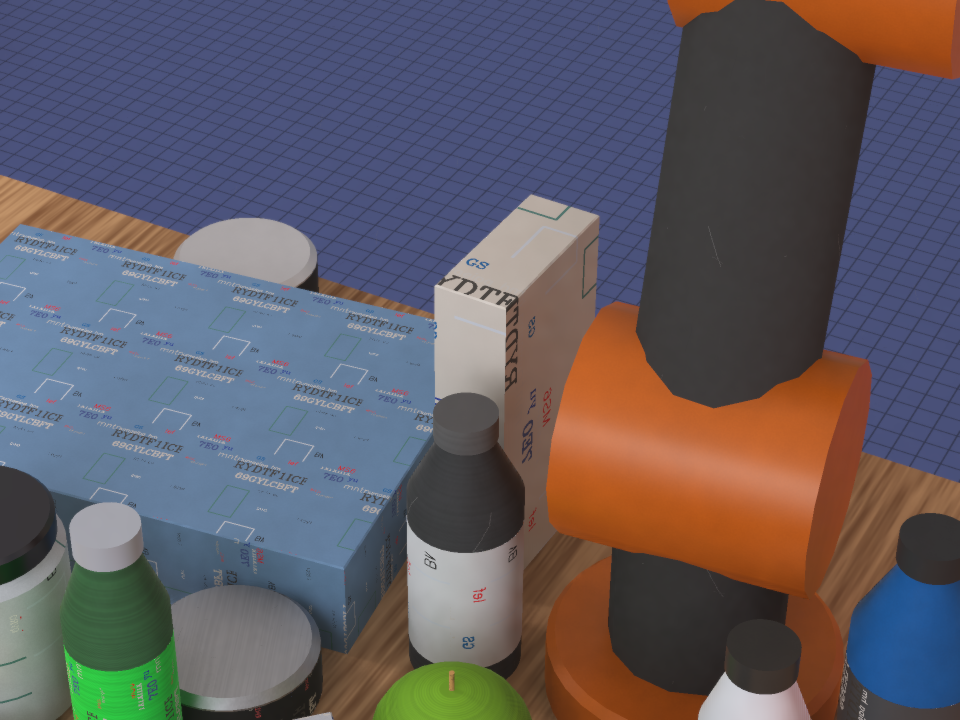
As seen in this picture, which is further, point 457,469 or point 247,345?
point 247,345

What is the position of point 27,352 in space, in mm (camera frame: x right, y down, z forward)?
(-243, -4, 1205)

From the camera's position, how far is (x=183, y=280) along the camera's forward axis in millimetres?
1261

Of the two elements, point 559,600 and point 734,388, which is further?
point 559,600

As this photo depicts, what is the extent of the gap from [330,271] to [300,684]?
188.4 centimetres

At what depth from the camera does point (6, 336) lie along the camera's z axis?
121.7 centimetres

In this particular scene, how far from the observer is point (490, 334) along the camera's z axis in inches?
41.04

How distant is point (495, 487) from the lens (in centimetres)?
102.1

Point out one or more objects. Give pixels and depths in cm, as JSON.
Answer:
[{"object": "can", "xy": [246, 655], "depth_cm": 105.0}, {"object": "box", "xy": [218, 418], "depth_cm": 116.0}]

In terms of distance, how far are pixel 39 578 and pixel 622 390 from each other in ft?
0.909

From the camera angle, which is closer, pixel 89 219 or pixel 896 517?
pixel 896 517

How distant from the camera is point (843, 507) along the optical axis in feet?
3.332

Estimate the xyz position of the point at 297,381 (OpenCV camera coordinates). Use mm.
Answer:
(-97, 11, 1186)

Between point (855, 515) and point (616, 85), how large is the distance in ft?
7.110

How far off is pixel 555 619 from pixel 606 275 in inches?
72.76

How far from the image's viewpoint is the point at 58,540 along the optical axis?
1026 mm

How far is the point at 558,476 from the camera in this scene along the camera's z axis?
0.970 metres

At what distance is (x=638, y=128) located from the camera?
3.202 meters
